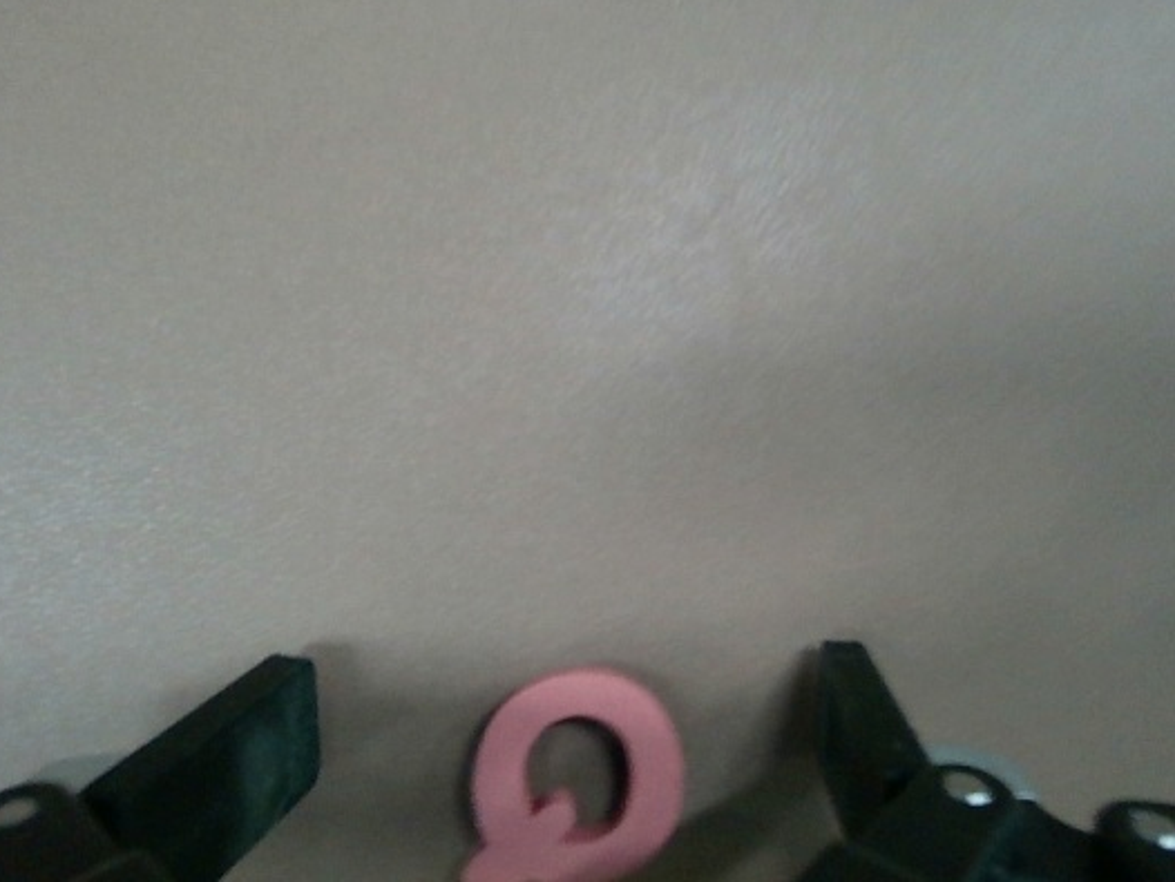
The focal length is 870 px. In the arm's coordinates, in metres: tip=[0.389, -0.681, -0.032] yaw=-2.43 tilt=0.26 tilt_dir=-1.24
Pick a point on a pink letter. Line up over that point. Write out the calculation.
Pink letter: pixel (575, 775)
Going straight down, the gripper lands at: (564, 682)
Gap right in the image ≈ 0.001 m
Gap up in the image ≈ -0.010 m
Image right, in the arm's axes = (cos(yaw), sin(yaw)) = (cos(-2.43), sin(-2.43)) = (-0.757, -0.653)
Image up, in the arm's axes = (-sin(yaw), cos(yaw)) = (0.653, -0.757)
Move = gap right × image right + gap up × image up = 0.001 × (-0.757, -0.653) + (-0.010) × (0.653, -0.757) = (-0.007, 0.007) m
New position = tip + move = (0.389, -0.681) + (-0.007, 0.007) = (0.382, -0.674) m
Distance to move = √((-0.007)² + 0.007²) = 0.010 m
Lined up already (within 0.02 m)? 0.010 < 0.02, so yes
